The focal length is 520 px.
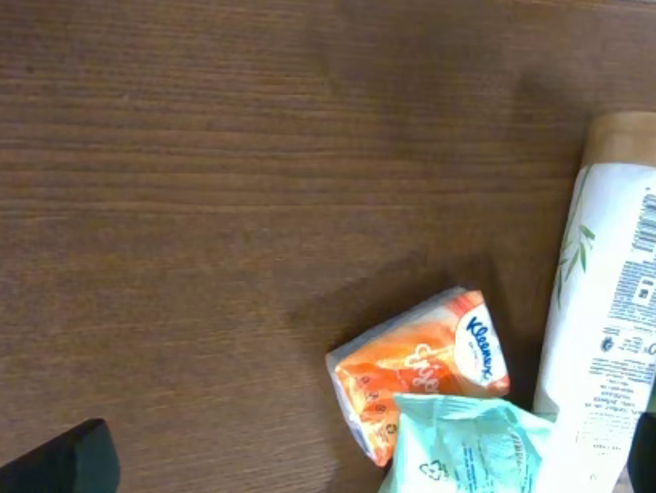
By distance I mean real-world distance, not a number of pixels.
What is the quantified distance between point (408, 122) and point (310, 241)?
75mm

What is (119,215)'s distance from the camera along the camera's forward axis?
22.3cm

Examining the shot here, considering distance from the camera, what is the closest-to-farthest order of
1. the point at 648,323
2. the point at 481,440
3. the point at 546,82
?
1. the point at 481,440
2. the point at 648,323
3. the point at 546,82

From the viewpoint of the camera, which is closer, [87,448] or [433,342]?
[87,448]

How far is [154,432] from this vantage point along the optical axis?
0.732ft

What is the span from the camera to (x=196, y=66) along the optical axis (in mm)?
232

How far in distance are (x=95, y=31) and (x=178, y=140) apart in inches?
2.10

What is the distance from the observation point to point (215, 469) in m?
0.228

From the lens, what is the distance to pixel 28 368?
0.701 ft

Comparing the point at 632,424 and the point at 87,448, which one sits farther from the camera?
the point at 632,424

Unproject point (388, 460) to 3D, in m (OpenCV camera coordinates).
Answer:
(0.027, 0.094, 0.224)

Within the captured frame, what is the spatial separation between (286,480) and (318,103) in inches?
6.78

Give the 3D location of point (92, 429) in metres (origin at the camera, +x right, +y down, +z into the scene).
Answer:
(-0.040, 0.031, 0.091)

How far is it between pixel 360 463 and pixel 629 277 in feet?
0.506

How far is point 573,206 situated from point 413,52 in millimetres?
111

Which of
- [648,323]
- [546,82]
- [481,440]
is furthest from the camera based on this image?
[546,82]

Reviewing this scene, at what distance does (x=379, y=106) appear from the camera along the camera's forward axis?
0.819 feet

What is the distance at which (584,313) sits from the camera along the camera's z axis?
23.3 cm

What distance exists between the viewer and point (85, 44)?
0.222 metres

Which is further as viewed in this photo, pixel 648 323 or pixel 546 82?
pixel 546 82

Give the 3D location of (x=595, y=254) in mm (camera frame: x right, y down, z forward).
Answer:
(125, 4, 233)

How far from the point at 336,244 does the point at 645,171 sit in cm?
14.7

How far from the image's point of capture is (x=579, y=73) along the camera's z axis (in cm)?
27.7
